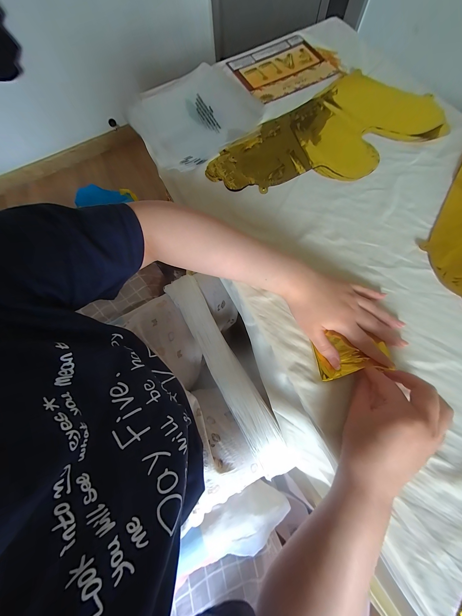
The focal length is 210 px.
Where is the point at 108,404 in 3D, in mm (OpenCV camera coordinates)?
(-157, 123, 271)

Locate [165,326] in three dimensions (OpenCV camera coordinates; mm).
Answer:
(-155, 44, 505)

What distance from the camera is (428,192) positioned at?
37.2 cm

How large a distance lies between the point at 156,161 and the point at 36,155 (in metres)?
1.64

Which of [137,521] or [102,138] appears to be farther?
[102,138]

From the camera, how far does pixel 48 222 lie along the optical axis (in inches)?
8.82

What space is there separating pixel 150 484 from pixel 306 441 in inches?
11.10

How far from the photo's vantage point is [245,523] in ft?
1.56

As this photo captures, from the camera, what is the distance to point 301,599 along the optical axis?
216 millimetres

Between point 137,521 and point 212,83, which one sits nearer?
point 137,521

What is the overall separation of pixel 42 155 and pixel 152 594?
2120 mm

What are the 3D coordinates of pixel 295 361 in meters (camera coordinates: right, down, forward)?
(0.089, 0.075, 0.296)

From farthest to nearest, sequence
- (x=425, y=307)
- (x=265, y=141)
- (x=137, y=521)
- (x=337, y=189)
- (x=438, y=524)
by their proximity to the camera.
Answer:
1. (x=265, y=141)
2. (x=337, y=189)
3. (x=425, y=307)
4. (x=438, y=524)
5. (x=137, y=521)

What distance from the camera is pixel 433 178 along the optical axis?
0.38 metres

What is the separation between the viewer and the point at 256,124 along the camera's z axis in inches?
16.75

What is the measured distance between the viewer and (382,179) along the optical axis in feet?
1.25

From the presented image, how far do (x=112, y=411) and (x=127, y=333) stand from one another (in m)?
0.13

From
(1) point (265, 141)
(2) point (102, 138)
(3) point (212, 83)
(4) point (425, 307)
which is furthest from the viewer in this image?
(2) point (102, 138)

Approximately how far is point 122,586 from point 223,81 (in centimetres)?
78.9

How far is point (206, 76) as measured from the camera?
0.47 metres

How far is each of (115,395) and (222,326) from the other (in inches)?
13.73

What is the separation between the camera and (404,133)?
416 mm

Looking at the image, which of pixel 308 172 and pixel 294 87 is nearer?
pixel 308 172
